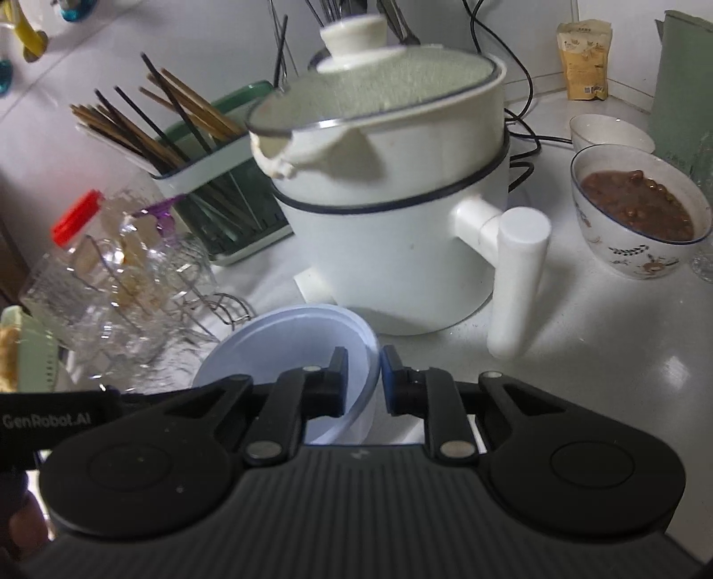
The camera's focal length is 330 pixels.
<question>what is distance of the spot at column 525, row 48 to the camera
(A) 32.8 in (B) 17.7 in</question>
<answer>(B)</answer>
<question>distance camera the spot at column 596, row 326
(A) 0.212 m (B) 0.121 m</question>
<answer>(A)</answer>
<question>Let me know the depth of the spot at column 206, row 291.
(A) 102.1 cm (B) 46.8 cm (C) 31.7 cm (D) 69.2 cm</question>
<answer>(C)</answer>
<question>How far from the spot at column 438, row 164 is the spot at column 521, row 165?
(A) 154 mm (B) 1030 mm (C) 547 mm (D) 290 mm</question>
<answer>(D)</answer>
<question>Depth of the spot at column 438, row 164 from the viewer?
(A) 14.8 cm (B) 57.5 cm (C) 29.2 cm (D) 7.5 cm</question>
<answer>(A)</answer>
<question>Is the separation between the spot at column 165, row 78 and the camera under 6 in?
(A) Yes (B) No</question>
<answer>(B)</answer>
